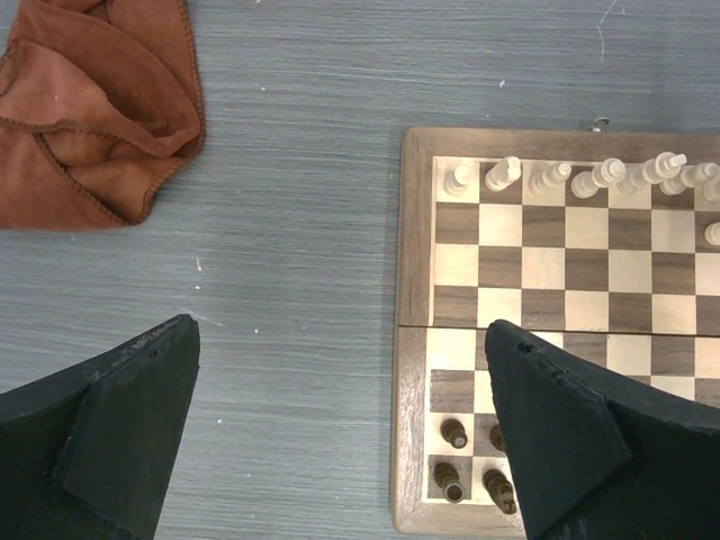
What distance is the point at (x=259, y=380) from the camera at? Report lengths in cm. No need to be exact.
36 centimeters
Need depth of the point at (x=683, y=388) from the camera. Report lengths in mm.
340 millimeters
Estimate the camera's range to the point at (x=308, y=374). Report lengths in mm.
364 millimeters
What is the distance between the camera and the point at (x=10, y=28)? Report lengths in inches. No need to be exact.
14 inches
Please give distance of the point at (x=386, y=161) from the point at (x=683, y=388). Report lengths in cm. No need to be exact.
27 centimeters
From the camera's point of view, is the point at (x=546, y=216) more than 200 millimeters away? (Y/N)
Y
